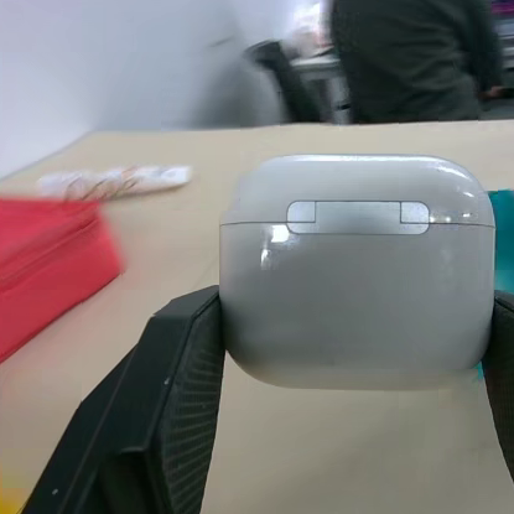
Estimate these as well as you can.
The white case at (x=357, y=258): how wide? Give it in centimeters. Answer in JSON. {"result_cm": 5.1}
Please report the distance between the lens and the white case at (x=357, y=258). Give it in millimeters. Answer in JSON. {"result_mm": 86}
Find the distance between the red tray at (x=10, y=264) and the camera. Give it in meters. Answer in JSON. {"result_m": 0.310}
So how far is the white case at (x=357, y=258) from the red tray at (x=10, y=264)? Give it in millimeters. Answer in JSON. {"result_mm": 303}
